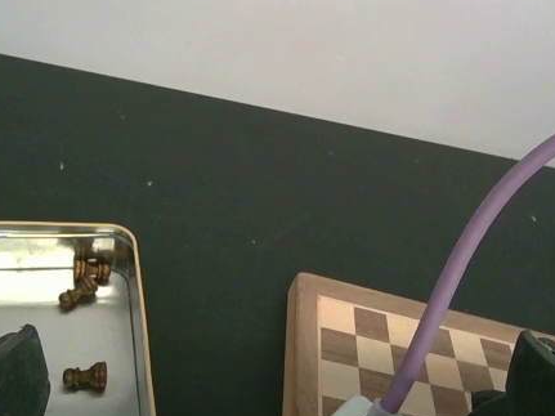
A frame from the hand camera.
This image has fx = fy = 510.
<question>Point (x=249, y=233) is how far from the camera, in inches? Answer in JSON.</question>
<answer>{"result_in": 19.7}</answer>
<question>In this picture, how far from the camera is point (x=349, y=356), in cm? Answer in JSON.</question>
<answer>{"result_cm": 40.0}</answer>
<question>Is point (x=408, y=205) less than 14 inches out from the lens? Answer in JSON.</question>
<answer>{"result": false}</answer>
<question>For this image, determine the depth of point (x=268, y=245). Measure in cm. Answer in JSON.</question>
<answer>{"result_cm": 49.6}</answer>
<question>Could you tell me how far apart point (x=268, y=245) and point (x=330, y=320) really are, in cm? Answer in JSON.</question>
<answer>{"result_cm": 10.8}</answer>
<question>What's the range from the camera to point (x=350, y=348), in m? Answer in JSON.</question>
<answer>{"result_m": 0.406}</answer>
